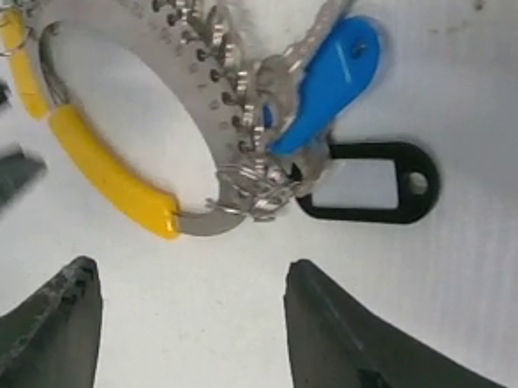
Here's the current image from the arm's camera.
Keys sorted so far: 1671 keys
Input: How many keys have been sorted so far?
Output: 1671 keys
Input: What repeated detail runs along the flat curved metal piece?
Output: Small round studs or hooks are lined up along its curve.
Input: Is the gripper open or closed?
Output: The gripper is open, with its two dark fingers spread apart.
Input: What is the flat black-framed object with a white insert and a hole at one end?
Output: A key tag
Input: How much length does the blue-tagged key at column 330, row 74 have (millimetres)?
Output: 46 millimeters
